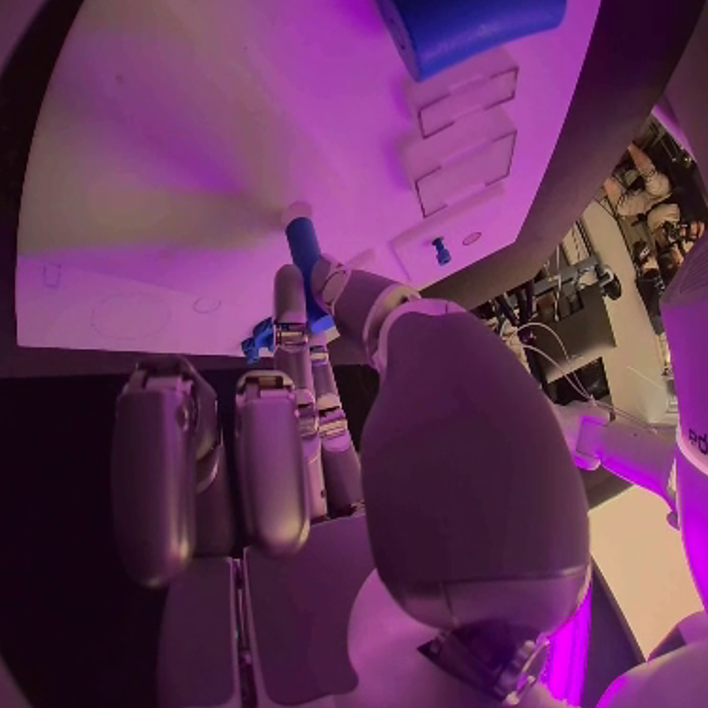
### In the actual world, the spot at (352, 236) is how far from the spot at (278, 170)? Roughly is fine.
Roughly 8 cm.

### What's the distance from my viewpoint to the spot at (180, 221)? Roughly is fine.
11 cm from the camera.

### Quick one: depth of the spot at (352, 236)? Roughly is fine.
The depth is 19 cm.

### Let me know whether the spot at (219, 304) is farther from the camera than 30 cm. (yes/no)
No

